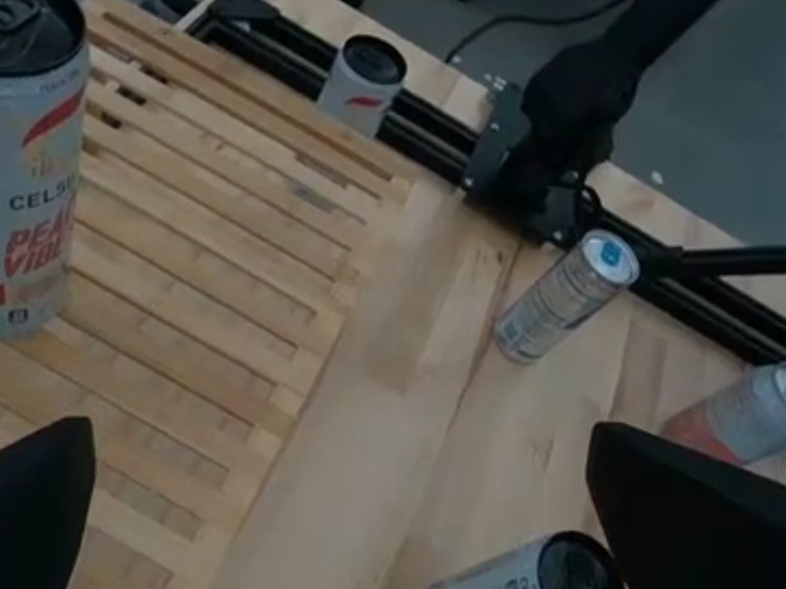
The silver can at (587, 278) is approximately 5 centimetres in width.
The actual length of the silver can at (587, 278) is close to 14 centimetres.
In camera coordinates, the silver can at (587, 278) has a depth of 56 centimetres.
